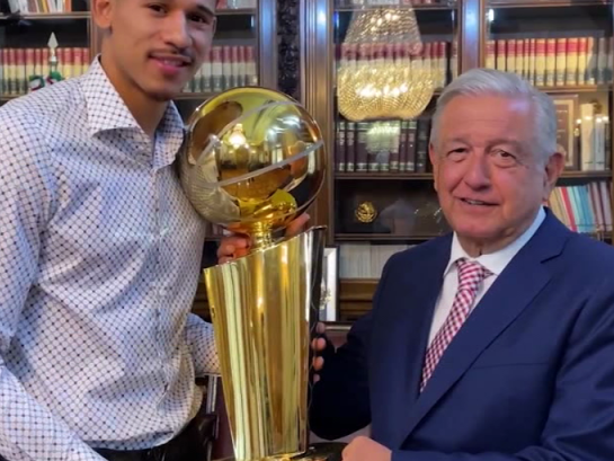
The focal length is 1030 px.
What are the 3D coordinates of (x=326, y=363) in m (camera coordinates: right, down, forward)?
(0.03, 0.21, 1.59)

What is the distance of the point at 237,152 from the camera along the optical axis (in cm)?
138

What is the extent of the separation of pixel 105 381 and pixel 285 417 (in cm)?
25

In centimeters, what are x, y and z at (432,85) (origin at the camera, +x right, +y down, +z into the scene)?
(50, -58, 412)

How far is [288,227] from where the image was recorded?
1433mm

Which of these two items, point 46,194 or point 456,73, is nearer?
point 46,194

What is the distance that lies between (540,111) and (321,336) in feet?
1.61

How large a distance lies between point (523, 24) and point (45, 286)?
3.19 metres

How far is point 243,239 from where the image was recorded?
1415mm

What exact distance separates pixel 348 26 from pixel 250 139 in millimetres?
2850

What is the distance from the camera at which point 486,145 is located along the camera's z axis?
1.30m

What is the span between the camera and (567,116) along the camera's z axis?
4020 millimetres

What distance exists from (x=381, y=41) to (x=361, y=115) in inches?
12.0

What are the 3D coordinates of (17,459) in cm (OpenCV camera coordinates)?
(-34, 27, 121)

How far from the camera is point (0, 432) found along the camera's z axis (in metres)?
1.20

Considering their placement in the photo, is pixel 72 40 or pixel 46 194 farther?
pixel 72 40

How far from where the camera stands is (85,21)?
14.2 ft

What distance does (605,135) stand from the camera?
3.98 meters

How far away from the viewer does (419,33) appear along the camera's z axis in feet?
13.6

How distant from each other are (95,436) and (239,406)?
0.20 metres

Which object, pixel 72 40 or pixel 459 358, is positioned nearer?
pixel 459 358
